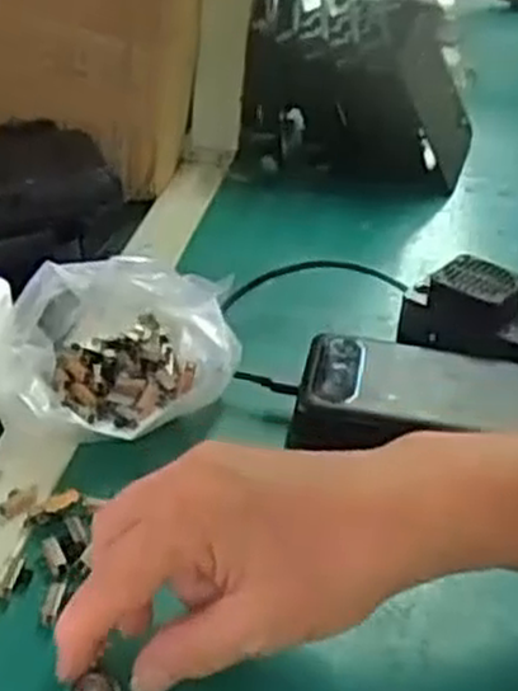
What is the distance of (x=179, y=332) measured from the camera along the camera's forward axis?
0.501 meters

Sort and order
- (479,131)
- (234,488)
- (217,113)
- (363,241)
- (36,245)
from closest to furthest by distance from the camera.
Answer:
(234,488), (36,245), (363,241), (217,113), (479,131)

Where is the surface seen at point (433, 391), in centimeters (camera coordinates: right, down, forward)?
(8.4, 2.2, 47.8)

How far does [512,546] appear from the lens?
34.0 cm

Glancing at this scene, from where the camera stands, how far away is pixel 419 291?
0.544 meters

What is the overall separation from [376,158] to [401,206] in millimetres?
72

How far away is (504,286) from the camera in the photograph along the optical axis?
53.2 cm

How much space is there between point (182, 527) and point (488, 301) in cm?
26.1

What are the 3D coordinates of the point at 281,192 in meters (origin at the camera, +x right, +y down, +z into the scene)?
(0.017, -0.115, 0.735)

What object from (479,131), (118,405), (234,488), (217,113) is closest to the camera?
(234,488)

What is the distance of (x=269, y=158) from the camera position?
0.767 metres

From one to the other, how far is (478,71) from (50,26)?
0.573 meters

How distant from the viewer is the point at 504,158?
2.670 feet

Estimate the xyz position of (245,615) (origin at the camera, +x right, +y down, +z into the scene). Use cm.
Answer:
(-0.4, 8.8, 32.3)

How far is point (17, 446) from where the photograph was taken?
1.496 feet

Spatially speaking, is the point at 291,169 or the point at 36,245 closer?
the point at 36,245

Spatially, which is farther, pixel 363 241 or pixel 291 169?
pixel 291 169

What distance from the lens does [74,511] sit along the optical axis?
1.374 ft

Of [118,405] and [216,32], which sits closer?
[118,405]

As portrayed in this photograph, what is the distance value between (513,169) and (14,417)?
1.622 feet

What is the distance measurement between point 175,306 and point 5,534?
0.456ft

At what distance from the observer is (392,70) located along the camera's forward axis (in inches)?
29.48

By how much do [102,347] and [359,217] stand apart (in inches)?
10.22
